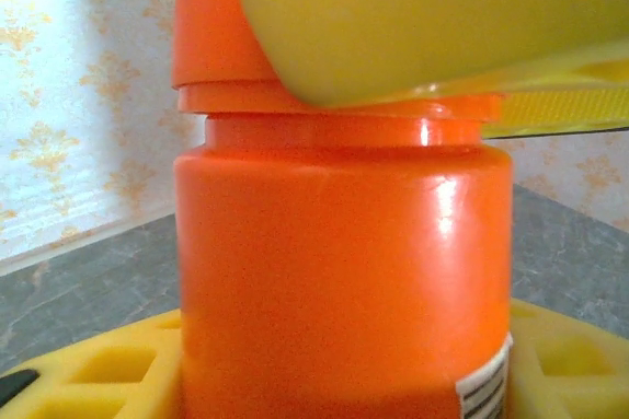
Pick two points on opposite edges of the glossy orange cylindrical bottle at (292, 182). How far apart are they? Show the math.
Physical span ~ 4.6 cm
Opposite edges: (175, 182), (511, 182)
Span in pixels = 511 - 175 = 336 px
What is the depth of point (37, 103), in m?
0.412
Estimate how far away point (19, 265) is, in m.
0.420
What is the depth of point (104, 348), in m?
0.067
